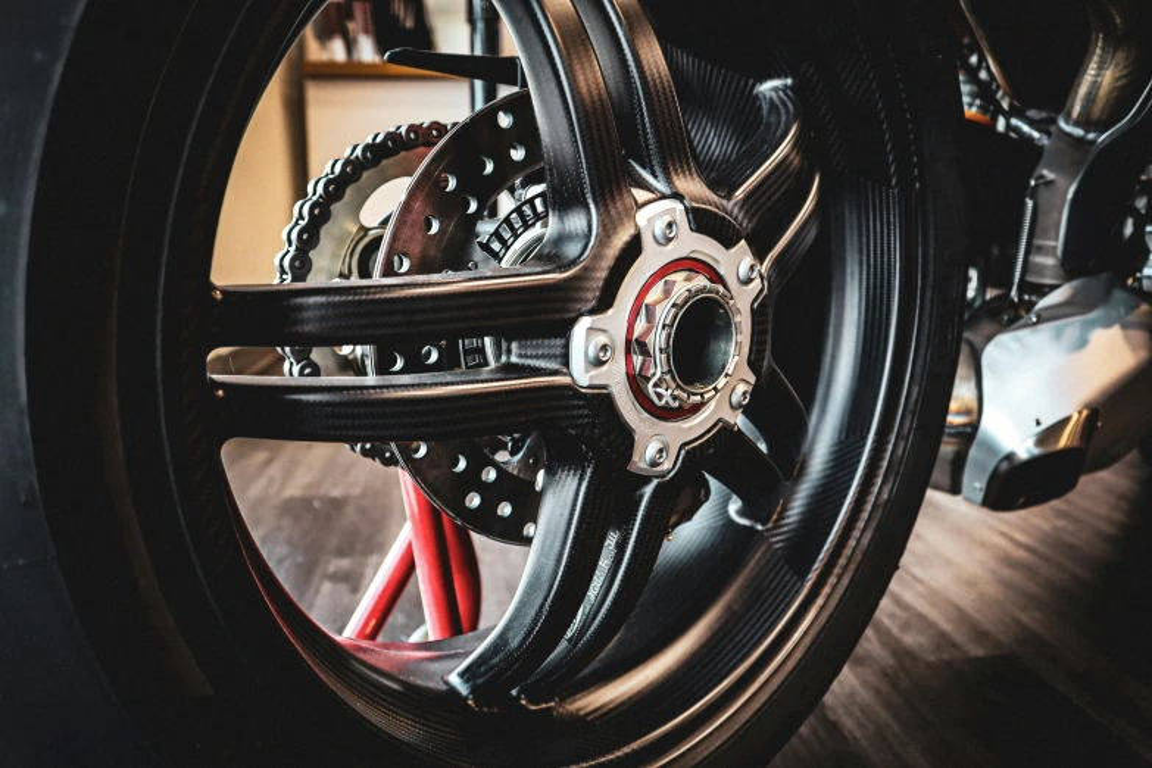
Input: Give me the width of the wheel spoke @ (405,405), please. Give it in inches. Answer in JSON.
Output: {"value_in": 1.1}
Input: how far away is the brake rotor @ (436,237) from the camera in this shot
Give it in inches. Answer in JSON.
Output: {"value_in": 27.0}
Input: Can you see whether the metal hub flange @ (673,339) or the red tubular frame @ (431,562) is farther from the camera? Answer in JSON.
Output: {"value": "red tubular frame"}
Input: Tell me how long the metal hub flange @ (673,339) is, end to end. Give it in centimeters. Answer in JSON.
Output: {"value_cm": 13.4}
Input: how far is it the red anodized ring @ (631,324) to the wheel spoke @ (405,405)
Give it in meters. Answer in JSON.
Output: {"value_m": 0.120}
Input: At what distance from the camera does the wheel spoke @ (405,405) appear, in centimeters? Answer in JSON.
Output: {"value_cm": 53.1}
